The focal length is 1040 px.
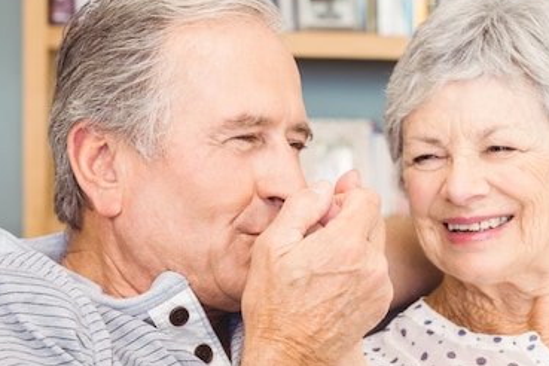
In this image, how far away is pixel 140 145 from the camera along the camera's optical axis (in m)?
1.29

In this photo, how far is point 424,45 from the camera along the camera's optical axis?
1511 mm

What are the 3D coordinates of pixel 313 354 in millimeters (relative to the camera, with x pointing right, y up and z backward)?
(42, -189, -1141)

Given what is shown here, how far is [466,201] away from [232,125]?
39 cm

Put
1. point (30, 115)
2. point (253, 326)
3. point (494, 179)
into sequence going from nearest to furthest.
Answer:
point (253, 326)
point (494, 179)
point (30, 115)

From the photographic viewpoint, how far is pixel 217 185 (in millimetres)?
1269

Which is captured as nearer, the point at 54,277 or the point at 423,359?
the point at 54,277

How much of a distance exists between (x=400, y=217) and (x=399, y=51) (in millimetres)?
1018

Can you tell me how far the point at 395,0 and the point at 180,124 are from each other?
1.79m

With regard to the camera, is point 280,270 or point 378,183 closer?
point 280,270

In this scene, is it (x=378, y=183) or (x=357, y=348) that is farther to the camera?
(x=378, y=183)

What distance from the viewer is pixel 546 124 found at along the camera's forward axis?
1.50 meters

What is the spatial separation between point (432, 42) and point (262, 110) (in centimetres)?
35

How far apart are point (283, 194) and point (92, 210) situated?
259mm

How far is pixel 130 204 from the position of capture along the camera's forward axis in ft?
4.27

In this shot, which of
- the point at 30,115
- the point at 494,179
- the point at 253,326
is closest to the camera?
the point at 253,326

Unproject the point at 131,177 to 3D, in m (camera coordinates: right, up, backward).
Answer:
(-0.18, 0.01, -1.30)

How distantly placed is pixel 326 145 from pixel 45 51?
2.72 feet

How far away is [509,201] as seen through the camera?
1.49 meters

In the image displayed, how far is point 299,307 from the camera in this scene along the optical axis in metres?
1.15

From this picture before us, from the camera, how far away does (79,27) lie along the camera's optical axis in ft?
4.46

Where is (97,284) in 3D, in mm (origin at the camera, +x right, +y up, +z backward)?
(-223, -129, -1320)

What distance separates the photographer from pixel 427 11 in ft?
9.66
